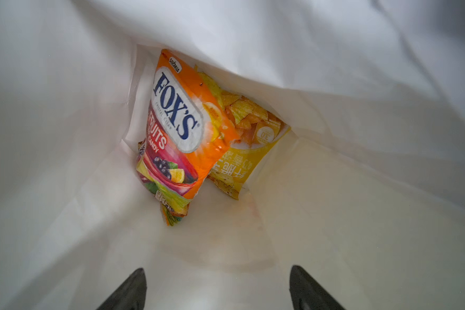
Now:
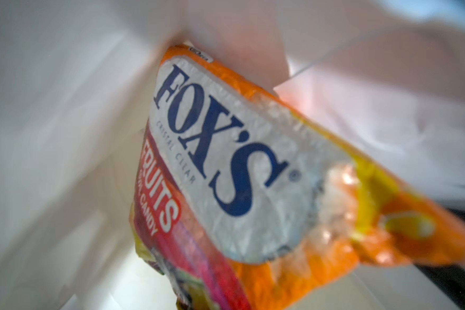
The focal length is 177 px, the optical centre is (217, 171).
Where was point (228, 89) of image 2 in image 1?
moved
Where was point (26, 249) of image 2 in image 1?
[39, 220]
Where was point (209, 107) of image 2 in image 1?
moved
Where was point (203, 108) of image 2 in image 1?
moved
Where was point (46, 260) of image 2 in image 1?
[57, 229]
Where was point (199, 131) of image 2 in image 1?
moved
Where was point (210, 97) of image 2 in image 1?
moved
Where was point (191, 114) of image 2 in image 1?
moved
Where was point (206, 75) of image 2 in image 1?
moved
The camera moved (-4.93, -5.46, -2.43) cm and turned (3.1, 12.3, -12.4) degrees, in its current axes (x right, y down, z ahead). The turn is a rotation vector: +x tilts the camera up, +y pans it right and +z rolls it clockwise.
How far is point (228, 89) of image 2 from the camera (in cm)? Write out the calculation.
Match in image 1: it moved, so can't triangulate
Estimated depth ≈ 7.9 cm
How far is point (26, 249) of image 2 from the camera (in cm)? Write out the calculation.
Match in image 1: (39, 220)
Lens distortion: small, but non-square pixels can throw off triangulation
Estimated depth ≈ 16.0 cm
